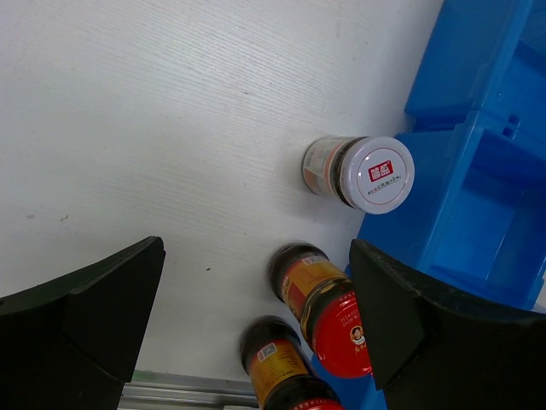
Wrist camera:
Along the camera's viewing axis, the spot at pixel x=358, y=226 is 37.0cm out.
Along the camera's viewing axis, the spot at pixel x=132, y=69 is 28.4cm out.
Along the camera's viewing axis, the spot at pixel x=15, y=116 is 26.9cm out.
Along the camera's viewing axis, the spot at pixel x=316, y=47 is 32.1cm out.
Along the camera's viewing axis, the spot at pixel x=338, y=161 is 26.8cm out.
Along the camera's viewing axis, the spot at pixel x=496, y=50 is 24.7cm out.
